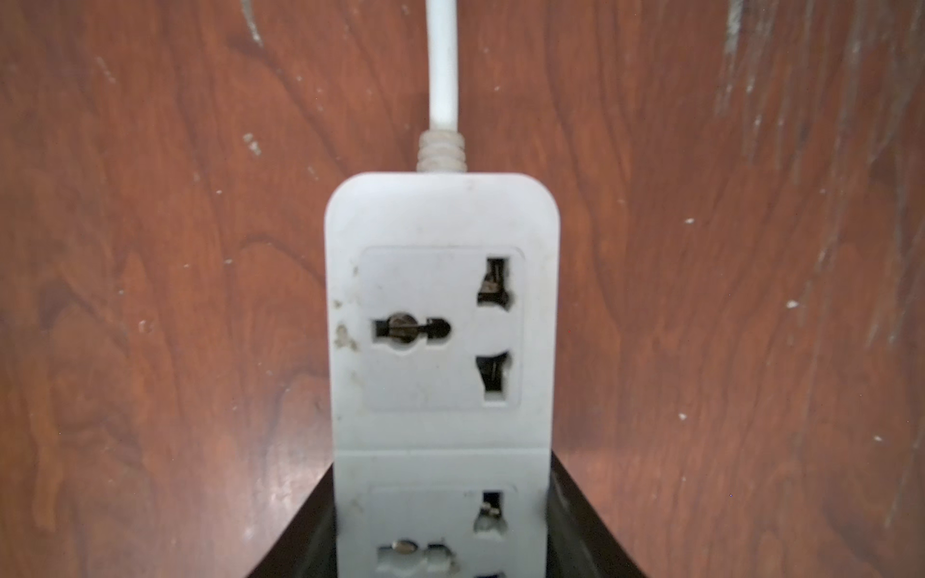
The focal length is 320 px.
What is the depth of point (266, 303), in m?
0.096
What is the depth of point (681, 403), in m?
0.105
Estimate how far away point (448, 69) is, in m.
0.078
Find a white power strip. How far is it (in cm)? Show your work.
Position in the image: (441, 245)
Endpoints: (330, 375), (553, 375)
Size in the image = 553 − 330 = 223 px
True size ≈ 4.6 cm
Distance = focal length × true size ÷ size in the image = 320 × 4.6 ÷ 223 = 6.6 cm
